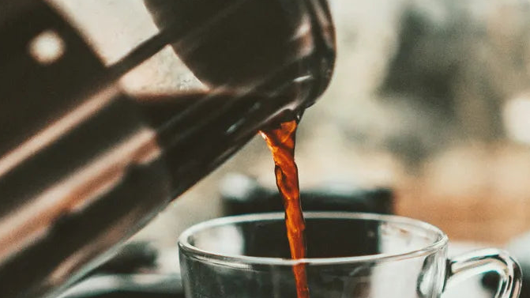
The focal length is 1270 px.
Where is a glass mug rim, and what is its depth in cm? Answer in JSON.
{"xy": [310, 261], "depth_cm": 35.6}
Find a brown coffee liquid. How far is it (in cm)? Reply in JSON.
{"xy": [298, 250], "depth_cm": 38.8}
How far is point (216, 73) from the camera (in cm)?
31.5
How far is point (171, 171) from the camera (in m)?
0.323
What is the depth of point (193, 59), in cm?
31.4
